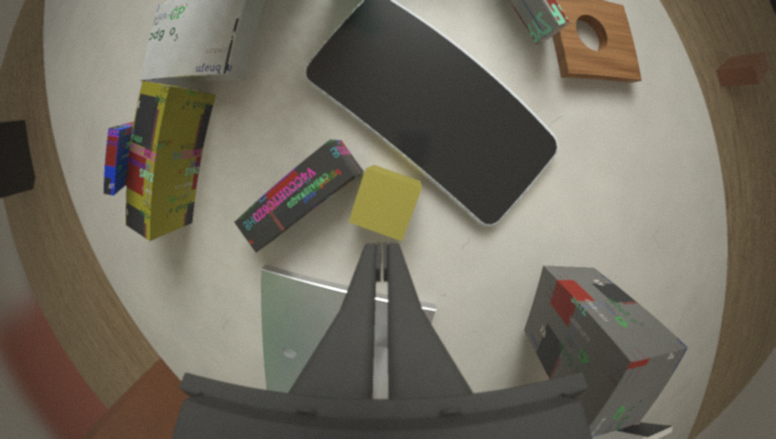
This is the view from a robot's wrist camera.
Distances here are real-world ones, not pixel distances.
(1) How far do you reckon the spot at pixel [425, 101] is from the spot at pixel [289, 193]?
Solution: 9cm
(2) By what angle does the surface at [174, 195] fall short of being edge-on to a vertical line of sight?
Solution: 0°
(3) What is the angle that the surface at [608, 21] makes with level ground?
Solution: 0°
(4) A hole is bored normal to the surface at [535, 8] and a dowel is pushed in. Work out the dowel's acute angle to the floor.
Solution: 0°
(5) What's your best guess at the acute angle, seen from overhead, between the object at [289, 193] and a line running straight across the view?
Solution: 35°
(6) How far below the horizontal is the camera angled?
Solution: 75°
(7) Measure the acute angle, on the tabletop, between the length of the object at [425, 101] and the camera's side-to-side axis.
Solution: 39°
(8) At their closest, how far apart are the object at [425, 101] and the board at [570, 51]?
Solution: 4cm
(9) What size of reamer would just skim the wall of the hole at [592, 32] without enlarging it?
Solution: 3cm
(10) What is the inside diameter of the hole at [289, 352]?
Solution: 1cm
